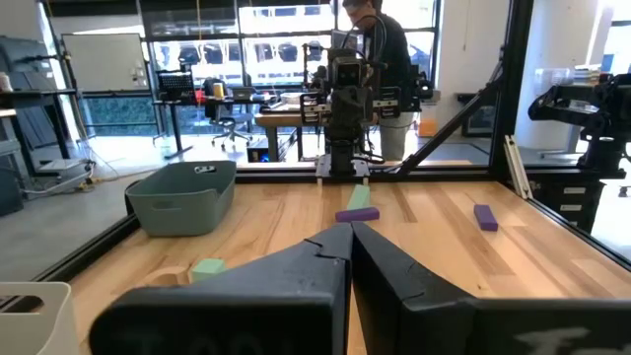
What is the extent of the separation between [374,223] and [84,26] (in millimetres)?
4848

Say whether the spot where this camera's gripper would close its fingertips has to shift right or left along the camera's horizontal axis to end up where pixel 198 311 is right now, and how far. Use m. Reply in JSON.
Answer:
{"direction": "left", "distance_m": 0.024}

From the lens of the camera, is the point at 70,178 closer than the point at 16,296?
No

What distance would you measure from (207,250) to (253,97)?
144.84 inches

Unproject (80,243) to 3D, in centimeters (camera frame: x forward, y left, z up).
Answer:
(219.5, 165.4, -42.9)

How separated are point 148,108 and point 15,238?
2383 millimetres

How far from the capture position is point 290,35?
385.3 cm

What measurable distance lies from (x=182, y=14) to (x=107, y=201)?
2.395 metres

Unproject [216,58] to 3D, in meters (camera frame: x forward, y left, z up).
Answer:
(3.943, 1.268, 1.519)

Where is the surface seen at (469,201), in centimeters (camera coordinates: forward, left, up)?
(63.1, -29.9, -4.0)

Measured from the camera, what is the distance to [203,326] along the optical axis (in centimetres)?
3.5

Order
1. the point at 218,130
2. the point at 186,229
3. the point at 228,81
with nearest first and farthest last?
the point at 186,229 → the point at 228,81 → the point at 218,130

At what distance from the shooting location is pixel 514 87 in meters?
0.689

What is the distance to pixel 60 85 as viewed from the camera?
3.727 metres

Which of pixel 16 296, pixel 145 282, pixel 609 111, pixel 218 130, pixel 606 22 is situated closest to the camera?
pixel 16 296

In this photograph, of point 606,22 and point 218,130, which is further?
point 218,130

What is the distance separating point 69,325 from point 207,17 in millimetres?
4282

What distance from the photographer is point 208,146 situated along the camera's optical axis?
4247 mm

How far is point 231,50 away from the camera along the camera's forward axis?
12.846 feet

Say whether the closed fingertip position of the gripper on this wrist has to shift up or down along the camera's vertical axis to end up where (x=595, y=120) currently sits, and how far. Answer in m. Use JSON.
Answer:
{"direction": "up", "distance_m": 0.159}

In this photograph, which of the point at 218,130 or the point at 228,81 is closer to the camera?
the point at 228,81

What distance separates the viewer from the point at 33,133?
11.248 ft

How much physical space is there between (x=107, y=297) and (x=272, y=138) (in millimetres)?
1737

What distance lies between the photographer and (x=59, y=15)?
381.2 cm

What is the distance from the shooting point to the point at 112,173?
11.626ft

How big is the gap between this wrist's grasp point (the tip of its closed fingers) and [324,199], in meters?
0.554

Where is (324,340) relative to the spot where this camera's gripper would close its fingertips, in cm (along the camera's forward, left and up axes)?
(-7.3, 0.9, 0.1)
